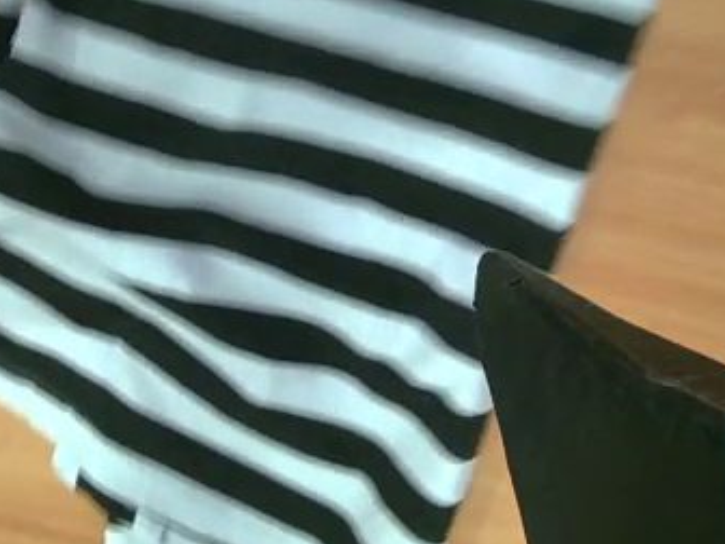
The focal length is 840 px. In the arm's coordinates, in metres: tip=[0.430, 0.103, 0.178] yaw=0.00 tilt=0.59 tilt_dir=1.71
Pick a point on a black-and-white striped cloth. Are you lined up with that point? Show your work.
Black-and-white striped cloth: at (262, 104)
Spot straight below the gripper: (281, 96)
Offset right in the image ≈ -0.007 m
Offset up in the image ≈ -0.003 m
Image right, in the arm's axes = (cos(yaw), sin(yaw)) = (cos(0.00), sin(0.00)) = (1.000, 0.000)
Image up, in the arm's axes = (-sin(yaw), cos(yaw)) = (0.000, 1.000)
Move = offset right × image right + offset up × image up = -0.007 × (1.000, 0.000) + (-0.003) × (0.000, 1.000) = (-0.007, -0.003) m
Target = tip + move = (0.430, 0.103) + (-0.007, -0.003) = (0.423, 0.100) m
Length of the move = √((-0.007)² + (-0.003)²) = 0.008 m
Lined up (within 0.02 m)? 0.008 < 0.02, so yes
